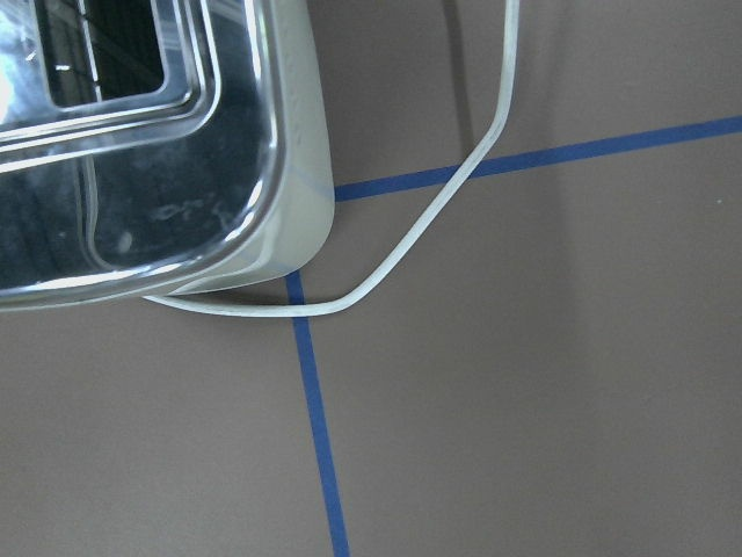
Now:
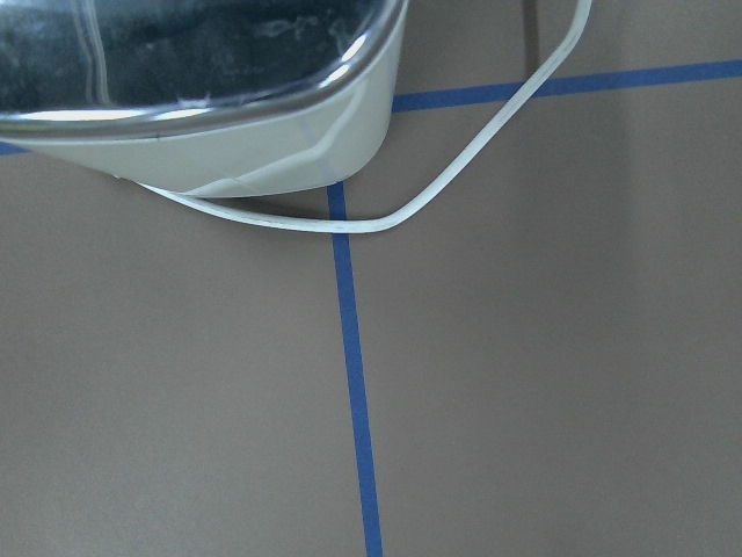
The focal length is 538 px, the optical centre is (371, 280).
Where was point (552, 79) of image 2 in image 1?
[486, 161]
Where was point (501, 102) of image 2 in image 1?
[441, 185]
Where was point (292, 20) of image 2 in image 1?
[181, 204]
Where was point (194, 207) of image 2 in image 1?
[166, 303]
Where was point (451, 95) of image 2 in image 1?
[394, 182]
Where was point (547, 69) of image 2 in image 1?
[478, 154]
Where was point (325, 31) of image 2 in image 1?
[209, 212]
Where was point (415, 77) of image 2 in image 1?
[359, 167]
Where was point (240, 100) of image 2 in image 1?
[143, 271]
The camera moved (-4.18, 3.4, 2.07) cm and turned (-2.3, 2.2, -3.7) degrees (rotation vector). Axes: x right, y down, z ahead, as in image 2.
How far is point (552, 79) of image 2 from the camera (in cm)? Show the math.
Same point in image 1: (486, 161)
Lens distortion: small
With the camera's turn undone = (486, 161) rotated by (2.3, -2.2, 3.7) degrees = (474, 146)
Parallax in x = 474 - 552 = -78 px
Pixels from centre = 474 - 371 = 103 px
Depth = (focal length * move right - pixels from centre * move ahead) / parallax = (538 * (-4.18) - 103 * 2.07) / (-78) = (-2248.84 - 213.21) / (-78) = -2462.05 / (-78) = 31.6 cm
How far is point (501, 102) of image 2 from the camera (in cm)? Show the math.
Same point in image 1: (441, 185)
Lens distortion: small
With the camera's turn undone = (441, 185) rotated by (2.3, -2.2, 3.7) degrees = (427, 167)
Parallax in x = 427 - 501 = -74 px
Pixels from centre = 427 - 371 = 56 px
Depth = (focal length * move right - pixels from centre * move ahead) / parallax = (538 * (-4.18) - 56 * 2.07) / (-74) = (-2248.84 - 115.92) / (-74) = -2364.76 / (-74) = 32.0 cm
